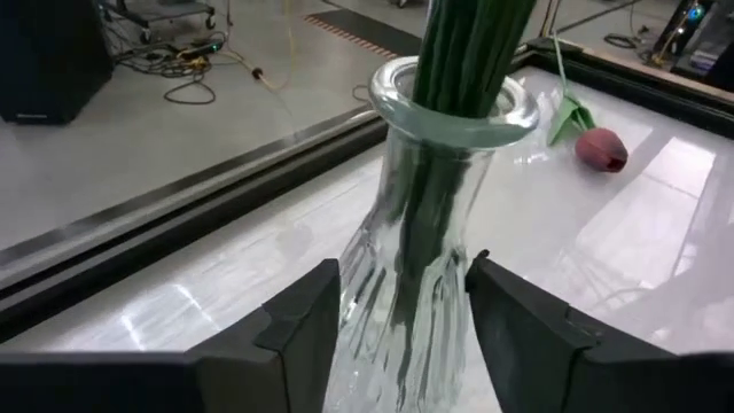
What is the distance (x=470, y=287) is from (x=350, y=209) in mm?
165

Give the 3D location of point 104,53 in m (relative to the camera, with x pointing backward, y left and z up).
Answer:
(-2.110, 1.525, 0.902)

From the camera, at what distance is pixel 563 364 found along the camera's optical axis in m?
0.06

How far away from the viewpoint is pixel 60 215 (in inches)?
53.81

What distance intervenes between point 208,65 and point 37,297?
2.62 m

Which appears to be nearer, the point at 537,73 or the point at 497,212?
the point at 497,212

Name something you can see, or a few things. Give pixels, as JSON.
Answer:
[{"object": "clear vase", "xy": [430, 275]}]

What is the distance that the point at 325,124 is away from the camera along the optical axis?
203.4cm

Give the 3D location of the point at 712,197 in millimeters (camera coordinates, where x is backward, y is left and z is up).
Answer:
(-319, -298, 11)

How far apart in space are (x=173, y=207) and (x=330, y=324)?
0.567 feet

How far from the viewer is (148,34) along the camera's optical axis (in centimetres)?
259.9

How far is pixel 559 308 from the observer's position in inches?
2.90

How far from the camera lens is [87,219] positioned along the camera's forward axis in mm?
1365

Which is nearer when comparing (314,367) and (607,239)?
(314,367)

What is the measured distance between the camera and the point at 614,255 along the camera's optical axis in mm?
253

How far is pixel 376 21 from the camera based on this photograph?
10.871 feet

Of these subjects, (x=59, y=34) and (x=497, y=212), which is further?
(x=59, y=34)

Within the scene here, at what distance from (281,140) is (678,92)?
65.35 inches
